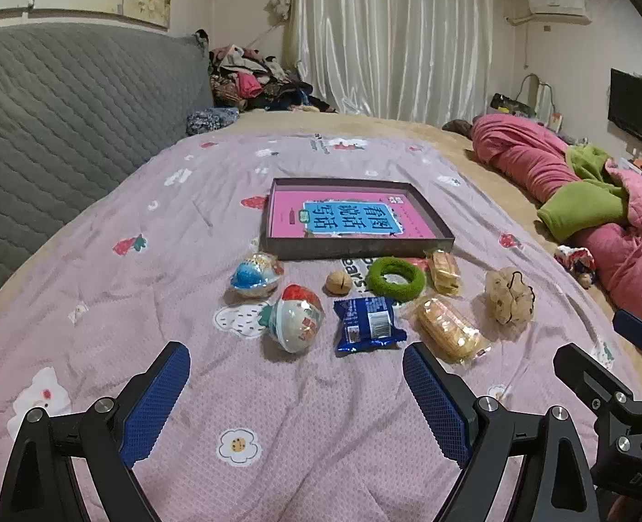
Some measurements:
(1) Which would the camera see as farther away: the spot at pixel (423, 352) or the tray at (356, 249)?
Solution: the tray at (356, 249)
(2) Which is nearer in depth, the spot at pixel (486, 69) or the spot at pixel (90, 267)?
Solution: the spot at pixel (90, 267)
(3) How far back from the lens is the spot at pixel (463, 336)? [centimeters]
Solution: 26.3 centimetres
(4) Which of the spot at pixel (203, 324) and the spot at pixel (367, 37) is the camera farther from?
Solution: the spot at pixel (367, 37)
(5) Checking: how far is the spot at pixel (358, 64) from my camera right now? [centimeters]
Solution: 218.5 centimetres
